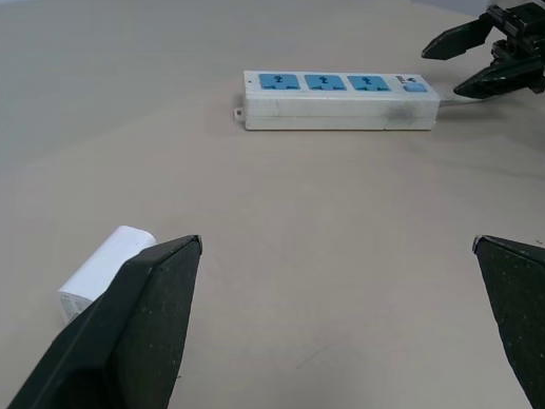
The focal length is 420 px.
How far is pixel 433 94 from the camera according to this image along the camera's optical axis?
1.225 feet

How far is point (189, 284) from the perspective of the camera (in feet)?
0.311

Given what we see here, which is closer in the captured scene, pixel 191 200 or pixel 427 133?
pixel 191 200

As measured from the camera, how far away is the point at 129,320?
2.53 inches

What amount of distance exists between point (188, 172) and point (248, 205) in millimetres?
56

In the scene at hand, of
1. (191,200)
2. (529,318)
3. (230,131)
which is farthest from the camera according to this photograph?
(230,131)

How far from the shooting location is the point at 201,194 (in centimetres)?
28.7

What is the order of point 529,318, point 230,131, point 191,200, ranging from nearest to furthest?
point 529,318, point 191,200, point 230,131

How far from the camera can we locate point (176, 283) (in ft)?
0.279

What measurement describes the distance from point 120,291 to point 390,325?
17.4 cm

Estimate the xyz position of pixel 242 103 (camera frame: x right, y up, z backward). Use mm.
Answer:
(-27, 93, -392)

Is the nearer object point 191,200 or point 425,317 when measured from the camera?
point 425,317

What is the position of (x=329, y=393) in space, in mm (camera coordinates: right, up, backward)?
(26, -85, -182)

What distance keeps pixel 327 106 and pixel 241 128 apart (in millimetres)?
75

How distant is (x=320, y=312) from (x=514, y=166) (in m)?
0.240

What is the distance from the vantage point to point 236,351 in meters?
0.197

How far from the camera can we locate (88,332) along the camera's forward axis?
0.063 meters

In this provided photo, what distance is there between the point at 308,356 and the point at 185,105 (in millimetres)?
264

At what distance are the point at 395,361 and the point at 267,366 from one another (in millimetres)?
63

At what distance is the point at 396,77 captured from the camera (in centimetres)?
39.6

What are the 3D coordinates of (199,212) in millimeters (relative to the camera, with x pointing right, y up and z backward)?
(-47, -5, -272)

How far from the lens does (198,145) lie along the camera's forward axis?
334 mm

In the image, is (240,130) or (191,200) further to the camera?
(240,130)
